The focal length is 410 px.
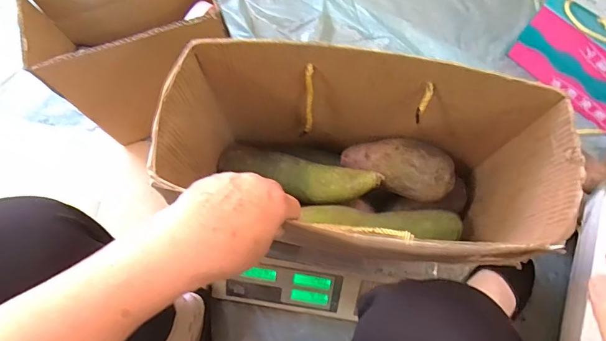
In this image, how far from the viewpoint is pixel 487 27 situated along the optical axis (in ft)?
2.732

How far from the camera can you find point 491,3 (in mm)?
855

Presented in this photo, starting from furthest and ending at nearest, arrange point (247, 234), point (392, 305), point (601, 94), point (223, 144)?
1. point (601, 94)
2. point (223, 144)
3. point (392, 305)
4. point (247, 234)

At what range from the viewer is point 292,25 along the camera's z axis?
0.825 metres

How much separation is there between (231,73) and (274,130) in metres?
0.170

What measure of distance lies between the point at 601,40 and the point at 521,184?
0.387 m

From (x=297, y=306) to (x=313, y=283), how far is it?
0.189ft

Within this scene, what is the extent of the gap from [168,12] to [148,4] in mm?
35

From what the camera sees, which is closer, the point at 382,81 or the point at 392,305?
the point at 392,305

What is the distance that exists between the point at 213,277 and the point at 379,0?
78.4 cm

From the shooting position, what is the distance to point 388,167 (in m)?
0.500

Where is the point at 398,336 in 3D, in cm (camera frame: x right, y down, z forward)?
(6.4, 11.2, 27.3)

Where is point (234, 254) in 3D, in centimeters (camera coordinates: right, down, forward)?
(-4.3, 5.3, 25.5)

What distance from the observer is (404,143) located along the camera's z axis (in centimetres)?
50.8

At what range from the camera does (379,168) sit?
0.505 meters

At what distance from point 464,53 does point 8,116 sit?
929 mm

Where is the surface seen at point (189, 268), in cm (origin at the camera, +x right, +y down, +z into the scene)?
(-6.5, 5.6, 23.4)

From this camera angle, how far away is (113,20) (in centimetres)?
67.2

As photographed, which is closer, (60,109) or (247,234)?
(247,234)

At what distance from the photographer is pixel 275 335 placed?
25.30 inches

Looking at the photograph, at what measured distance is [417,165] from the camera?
0.487m

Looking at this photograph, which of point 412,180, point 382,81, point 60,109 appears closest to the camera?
point 382,81
